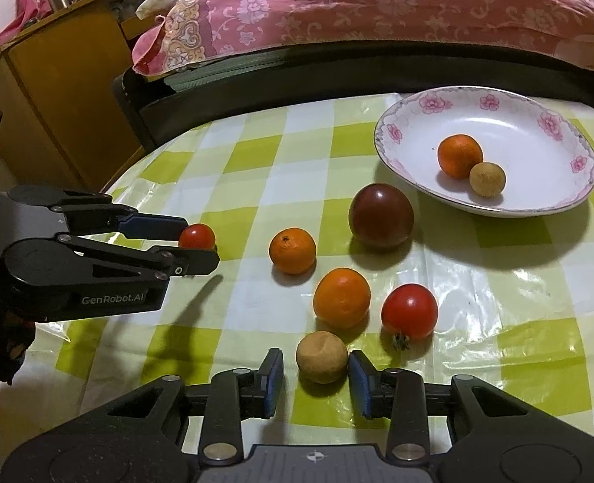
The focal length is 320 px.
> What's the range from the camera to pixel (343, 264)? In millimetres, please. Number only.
212
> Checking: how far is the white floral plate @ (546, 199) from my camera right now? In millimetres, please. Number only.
180
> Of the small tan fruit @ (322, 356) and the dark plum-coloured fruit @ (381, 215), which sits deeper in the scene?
dark plum-coloured fruit
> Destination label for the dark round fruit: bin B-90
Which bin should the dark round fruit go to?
Bin B-90
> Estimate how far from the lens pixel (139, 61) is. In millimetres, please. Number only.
379
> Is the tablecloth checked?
Yes, the tablecloth has a checked pattern.
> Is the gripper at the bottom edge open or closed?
The gripper is open, with its jaws on either side of a small tan fruit.
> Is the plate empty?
No, the plate has two fruits on it.
